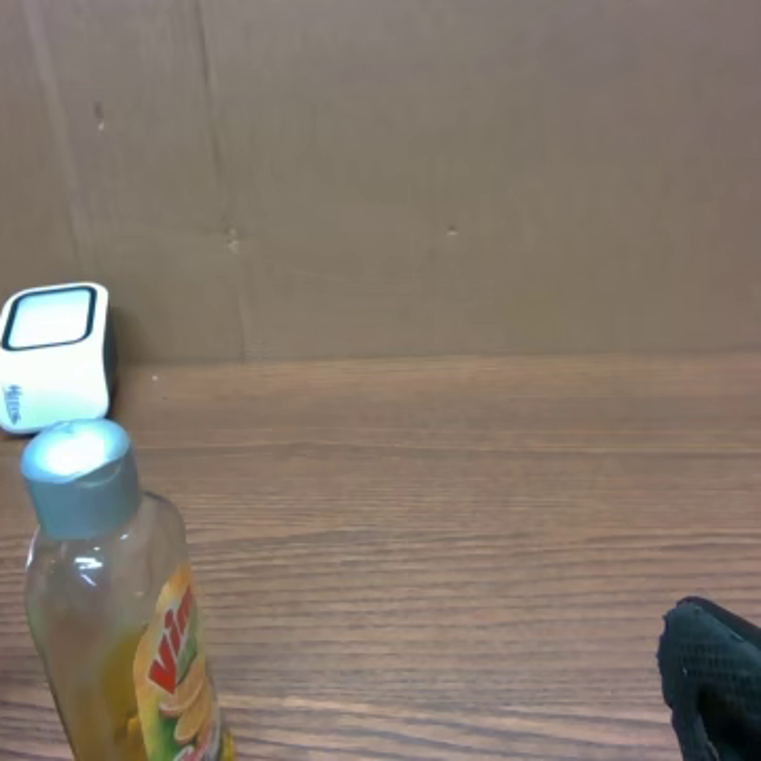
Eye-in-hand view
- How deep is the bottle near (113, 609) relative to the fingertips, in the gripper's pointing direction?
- Approximately 3.3 inches
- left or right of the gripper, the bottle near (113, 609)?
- Left
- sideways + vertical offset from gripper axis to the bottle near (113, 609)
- 2.6 inches left, then 3.0 inches down
